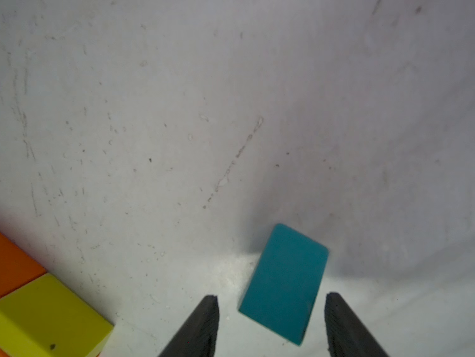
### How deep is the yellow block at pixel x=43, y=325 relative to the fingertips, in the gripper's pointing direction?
1.6cm

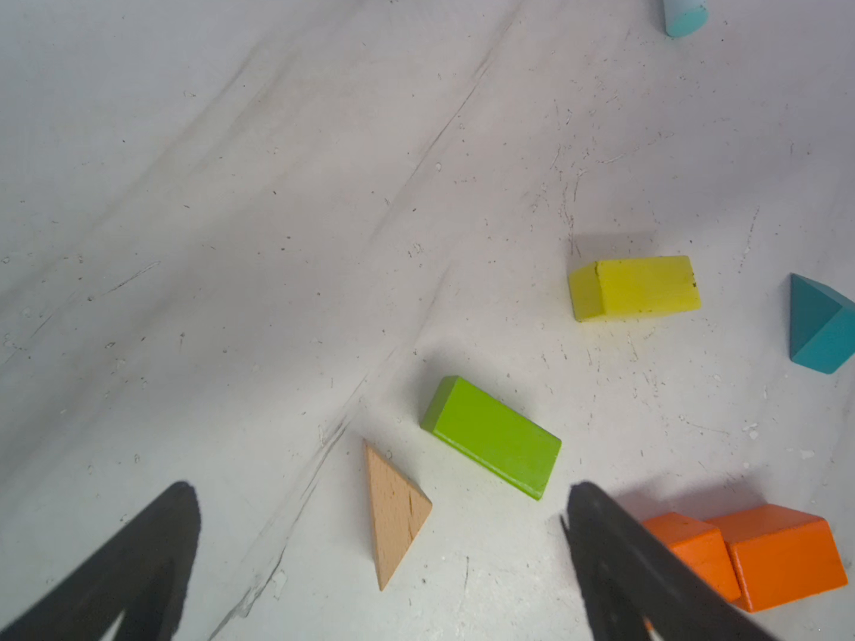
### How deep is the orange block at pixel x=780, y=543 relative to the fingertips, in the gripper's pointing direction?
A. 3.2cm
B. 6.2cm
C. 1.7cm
B

